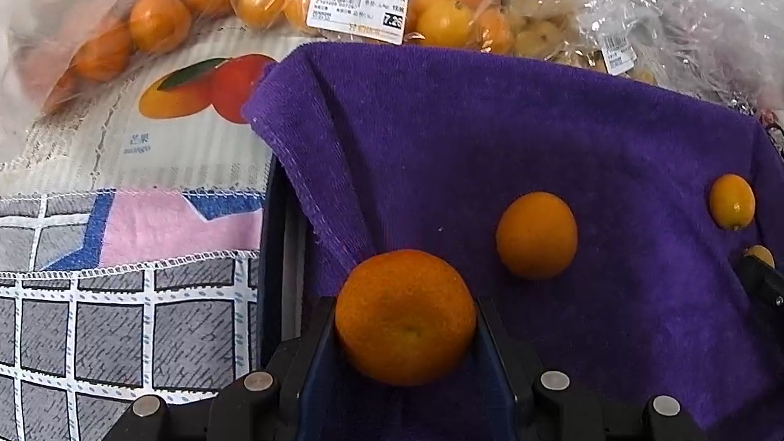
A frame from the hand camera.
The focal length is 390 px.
Question: With the gripper fingers opening to 3 in, is the mandarin narrow enough to fit between them? Answer yes or no.
Answer: yes

Question: To bring the purple towel seen at (537, 126) to the mandarin, should the robot move it toward the left or the right side of the image?
Answer: left

Question: Is the mandarin a place that the purple towel seen at (537, 126) reaches by moving closer to the camera or farther from the camera?
Answer: closer

Question: What vertical direction in the picture is the purple towel seen at (537, 126) from the mandarin, up or down?
Answer: up

